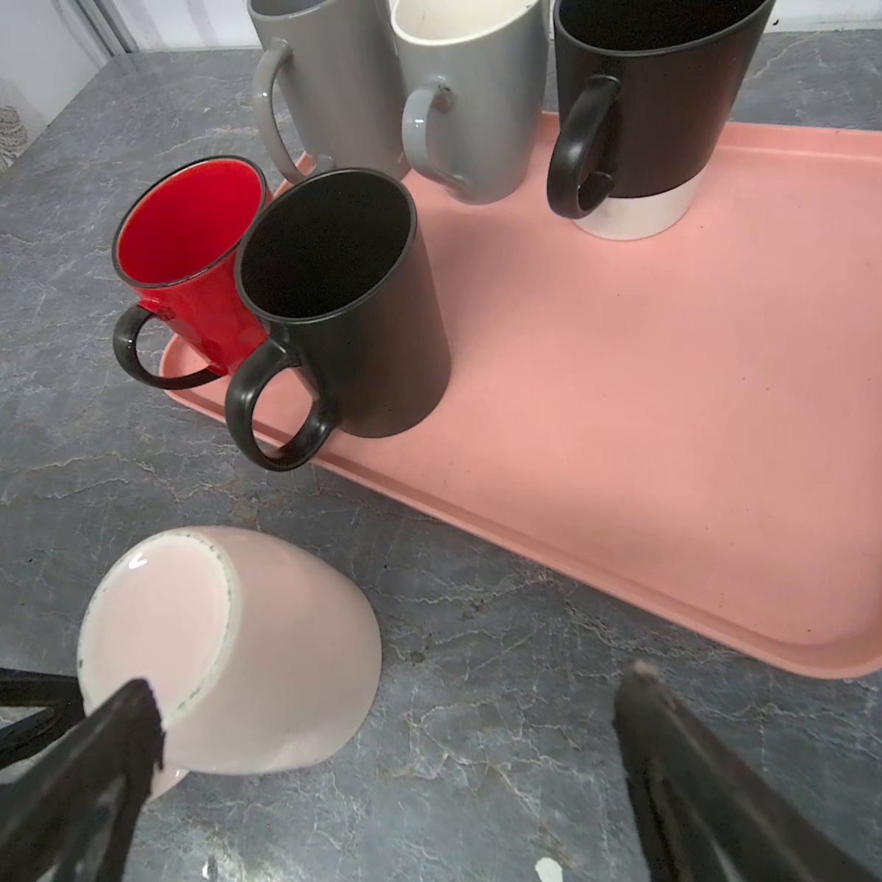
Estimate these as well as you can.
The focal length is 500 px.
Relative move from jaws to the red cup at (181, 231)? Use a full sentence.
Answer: For the jaws to reach the red cup at (181, 231), they need to travel 11.6 centimeters left, 5.1 centimeters up and 25.0 centimeters forward.
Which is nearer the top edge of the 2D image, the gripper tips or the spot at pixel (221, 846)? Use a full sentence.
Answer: The gripper tips are closer to the top edge than the spot at pixel (221, 846).
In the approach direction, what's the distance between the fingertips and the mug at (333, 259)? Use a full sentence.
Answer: Counting only the direction the gripper points, the mug at (333, 259) is ahead of the jaw tips by 19.7 centimeters.
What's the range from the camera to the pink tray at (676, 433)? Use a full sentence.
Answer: From the look of it, the pink tray at (676, 433) is 23.0 centimeters from the camera.
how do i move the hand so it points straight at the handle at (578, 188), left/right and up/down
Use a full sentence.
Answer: The planar move that aligns the end effector with the handle at (578, 188) is 9.0 centimeters right and 7.5 centimeters up.
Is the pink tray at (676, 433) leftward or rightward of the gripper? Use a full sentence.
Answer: To bring the tool in line with the pink tray at (676, 433), nudge it right.
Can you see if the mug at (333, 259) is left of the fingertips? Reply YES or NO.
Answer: YES
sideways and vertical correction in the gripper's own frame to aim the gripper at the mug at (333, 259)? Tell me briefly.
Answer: The gripper should go 2.2 centimeters left and 4.5 centimeters up.
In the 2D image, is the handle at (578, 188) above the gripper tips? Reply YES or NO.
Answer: YES.
